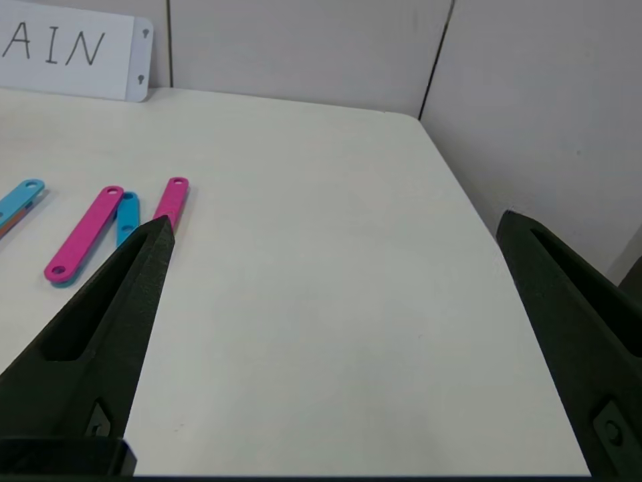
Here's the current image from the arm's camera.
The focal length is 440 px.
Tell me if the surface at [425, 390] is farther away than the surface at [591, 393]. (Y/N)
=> Y.
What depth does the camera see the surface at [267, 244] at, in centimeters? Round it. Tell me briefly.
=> 39 centimeters from the camera.
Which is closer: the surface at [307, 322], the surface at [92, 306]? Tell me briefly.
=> The surface at [92, 306], I think.
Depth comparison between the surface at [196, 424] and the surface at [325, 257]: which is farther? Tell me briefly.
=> That would be the surface at [325, 257].
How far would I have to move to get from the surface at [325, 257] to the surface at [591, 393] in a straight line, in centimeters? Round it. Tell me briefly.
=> Estimated: 30 centimeters.
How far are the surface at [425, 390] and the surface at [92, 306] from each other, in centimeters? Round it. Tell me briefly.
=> approx 25 centimeters
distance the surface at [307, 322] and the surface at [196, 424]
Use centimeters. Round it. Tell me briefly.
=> Looks like 11 centimeters.
